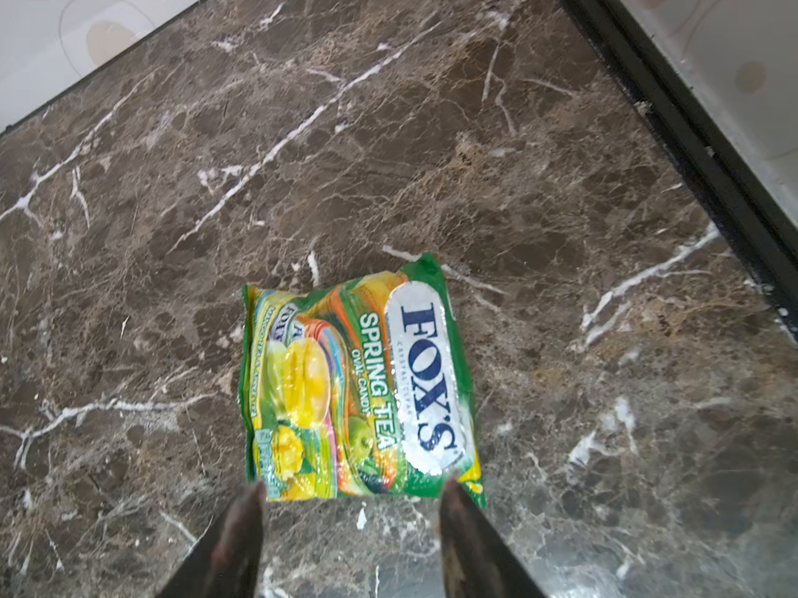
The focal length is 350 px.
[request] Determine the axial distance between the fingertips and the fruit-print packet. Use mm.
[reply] 102
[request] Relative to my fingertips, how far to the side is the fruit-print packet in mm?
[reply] 3 to the right
